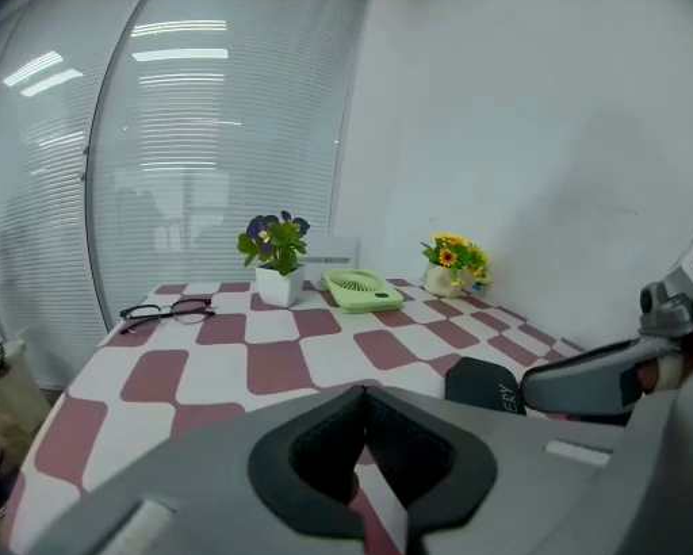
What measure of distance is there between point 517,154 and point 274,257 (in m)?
0.644

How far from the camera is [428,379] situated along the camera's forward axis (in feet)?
0.659

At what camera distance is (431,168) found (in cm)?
69.2

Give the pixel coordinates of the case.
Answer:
(486,385)

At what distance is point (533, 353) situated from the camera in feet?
0.815

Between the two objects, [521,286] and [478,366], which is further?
[521,286]

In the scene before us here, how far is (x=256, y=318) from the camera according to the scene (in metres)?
0.293

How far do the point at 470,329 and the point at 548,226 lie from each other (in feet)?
1.101

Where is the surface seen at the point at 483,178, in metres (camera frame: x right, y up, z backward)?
(0.401, 0.304, -0.501)

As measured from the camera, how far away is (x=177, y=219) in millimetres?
657

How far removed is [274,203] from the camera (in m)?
0.775

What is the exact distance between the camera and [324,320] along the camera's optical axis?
1.029 feet

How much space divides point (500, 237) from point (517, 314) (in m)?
0.215

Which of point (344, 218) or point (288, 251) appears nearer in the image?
point (288, 251)

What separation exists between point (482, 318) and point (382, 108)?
96.1cm

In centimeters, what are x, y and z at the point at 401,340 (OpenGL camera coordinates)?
(7.7, -9.0, -27.5)

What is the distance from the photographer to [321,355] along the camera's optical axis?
23.1 centimetres

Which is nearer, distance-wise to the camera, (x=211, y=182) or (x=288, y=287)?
(x=288, y=287)
